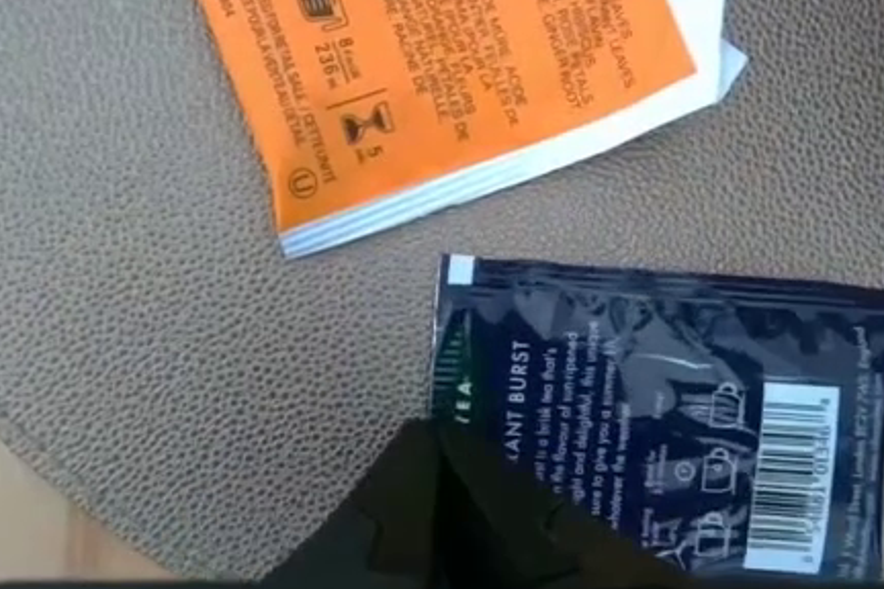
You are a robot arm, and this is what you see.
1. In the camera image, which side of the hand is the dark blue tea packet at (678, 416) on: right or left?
right
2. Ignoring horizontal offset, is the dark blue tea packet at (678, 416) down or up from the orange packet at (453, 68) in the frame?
down
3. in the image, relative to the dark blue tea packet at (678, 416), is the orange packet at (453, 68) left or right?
left
